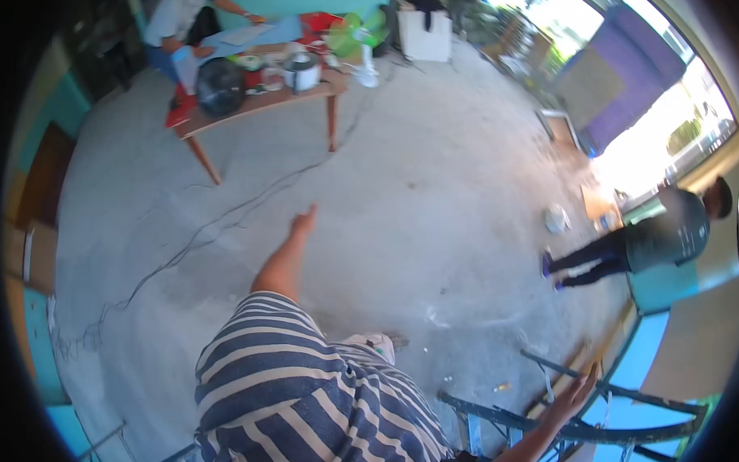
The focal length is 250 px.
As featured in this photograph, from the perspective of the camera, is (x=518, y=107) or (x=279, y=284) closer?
(x=279, y=284)

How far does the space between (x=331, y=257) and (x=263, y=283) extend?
1.018 metres

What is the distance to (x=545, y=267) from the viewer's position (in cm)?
151.4

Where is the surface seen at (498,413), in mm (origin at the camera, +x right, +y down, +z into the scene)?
(600, 875, 815)

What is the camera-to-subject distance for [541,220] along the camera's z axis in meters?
1.641

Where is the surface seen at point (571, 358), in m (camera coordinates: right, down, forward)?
(1.576, 1.022, 1.264)

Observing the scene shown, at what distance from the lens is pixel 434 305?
1.399 meters

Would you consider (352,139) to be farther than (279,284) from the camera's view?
Yes

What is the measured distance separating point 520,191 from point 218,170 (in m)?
2.269

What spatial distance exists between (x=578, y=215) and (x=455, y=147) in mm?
1413

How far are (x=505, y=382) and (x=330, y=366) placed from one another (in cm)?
169.6

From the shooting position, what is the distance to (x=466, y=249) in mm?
1504

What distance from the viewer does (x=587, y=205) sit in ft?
5.867

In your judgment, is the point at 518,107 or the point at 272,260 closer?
the point at 272,260

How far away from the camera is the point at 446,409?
1.134m

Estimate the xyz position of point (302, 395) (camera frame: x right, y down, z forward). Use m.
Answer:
(-0.048, 0.114, 0.141)

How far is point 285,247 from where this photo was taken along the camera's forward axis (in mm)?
506

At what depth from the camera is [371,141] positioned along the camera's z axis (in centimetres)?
166.7

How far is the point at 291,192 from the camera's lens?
1.479 metres

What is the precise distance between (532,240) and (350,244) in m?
1.343

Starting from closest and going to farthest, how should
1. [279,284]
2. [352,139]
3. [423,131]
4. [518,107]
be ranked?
[279,284]
[352,139]
[423,131]
[518,107]

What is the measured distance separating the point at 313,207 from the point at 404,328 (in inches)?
38.17

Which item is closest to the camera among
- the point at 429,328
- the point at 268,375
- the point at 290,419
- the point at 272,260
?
the point at 290,419
